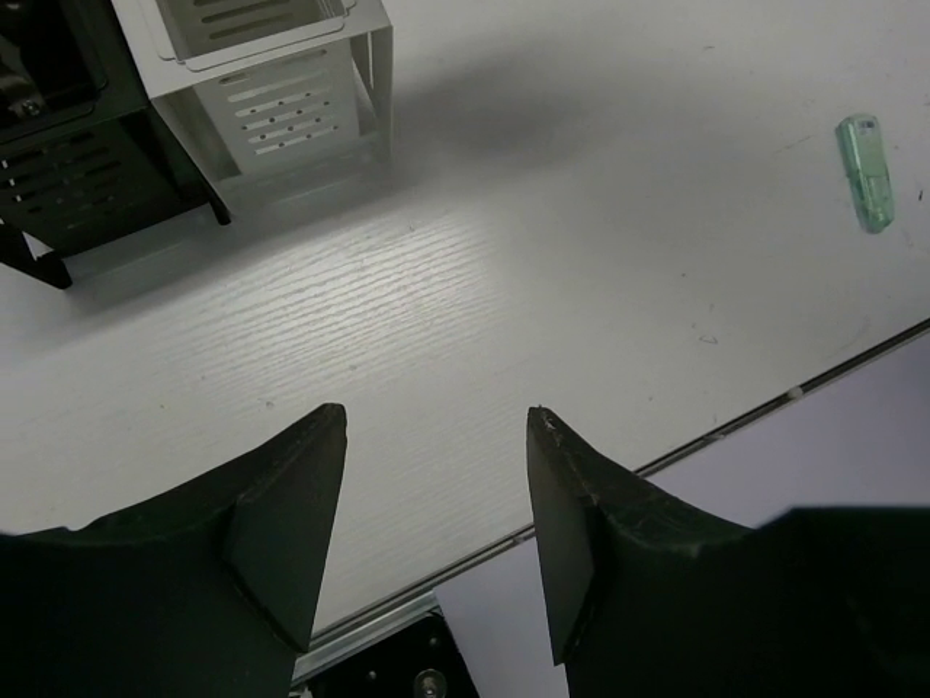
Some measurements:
Compute the distance from the fingertips to the white container near [272, 87]. I need it in cm. Use a full sentence.
=> Measured from the fingertips, the white container near [272, 87] is 20cm away.
Compute the distance from the fingertips to the green-ended highlighter near [860, 131]. I need it in cm. Use a full sentence.
=> Measured from the fingertips, the green-ended highlighter near [860, 131] is 43cm away.
